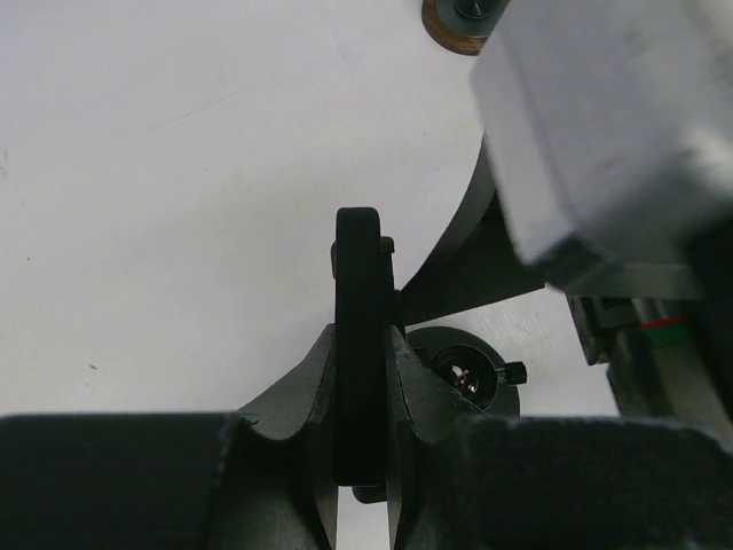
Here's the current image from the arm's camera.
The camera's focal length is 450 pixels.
How far away does pixel [164, 281] sit from the point where this was shot (cm)?
35.8
Which is closer to where the photo was taken from, pixel [564, 299] or pixel [296, 515]?
pixel [296, 515]
How far is pixel [125, 130] to pixel [164, 281] (cm)?
14.5
I'm trying to tell which is farther from the camera, pixel [422, 273] or pixel [125, 130].
pixel [125, 130]
How far from the camera would you say pixel [456, 59] is (cm)?
41.1
